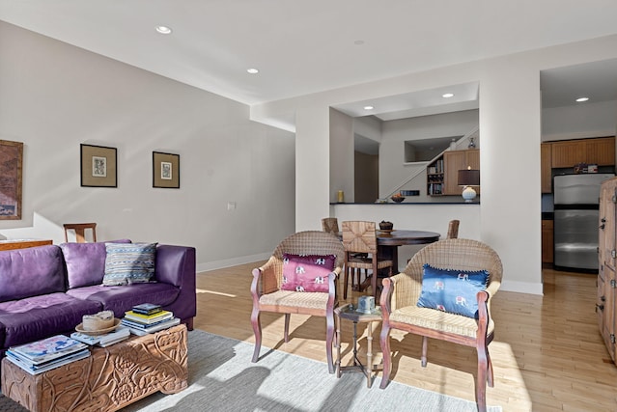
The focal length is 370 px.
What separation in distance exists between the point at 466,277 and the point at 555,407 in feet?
2.65

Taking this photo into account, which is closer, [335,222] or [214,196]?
[335,222]

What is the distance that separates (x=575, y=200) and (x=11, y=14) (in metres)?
7.85

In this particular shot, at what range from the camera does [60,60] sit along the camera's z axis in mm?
4433

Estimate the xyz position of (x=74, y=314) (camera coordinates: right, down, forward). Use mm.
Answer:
(-1582, 732, 2533)

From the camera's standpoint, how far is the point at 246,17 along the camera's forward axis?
382 cm

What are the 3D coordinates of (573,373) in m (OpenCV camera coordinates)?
(1.73, 1.10, 2.46)

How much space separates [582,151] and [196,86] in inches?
255

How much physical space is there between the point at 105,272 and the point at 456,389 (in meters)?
2.84

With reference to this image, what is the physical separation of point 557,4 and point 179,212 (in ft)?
17.7

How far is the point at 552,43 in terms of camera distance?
4.48m

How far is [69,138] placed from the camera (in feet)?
14.8

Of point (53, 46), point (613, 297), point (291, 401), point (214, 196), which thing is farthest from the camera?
point (214, 196)

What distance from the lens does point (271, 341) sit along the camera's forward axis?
3.05 meters

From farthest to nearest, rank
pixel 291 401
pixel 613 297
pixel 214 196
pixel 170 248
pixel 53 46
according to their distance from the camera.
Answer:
1. pixel 214 196
2. pixel 53 46
3. pixel 170 248
4. pixel 613 297
5. pixel 291 401

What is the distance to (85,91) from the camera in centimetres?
468

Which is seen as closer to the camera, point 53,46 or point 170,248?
point 170,248

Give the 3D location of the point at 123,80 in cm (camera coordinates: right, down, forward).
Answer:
(-253, -171, 510)

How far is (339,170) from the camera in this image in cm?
652

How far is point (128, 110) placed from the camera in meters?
5.18

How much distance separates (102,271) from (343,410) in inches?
94.0

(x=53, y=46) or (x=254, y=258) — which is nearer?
(x=53, y=46)

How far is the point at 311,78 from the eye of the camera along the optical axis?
5664 millimetres
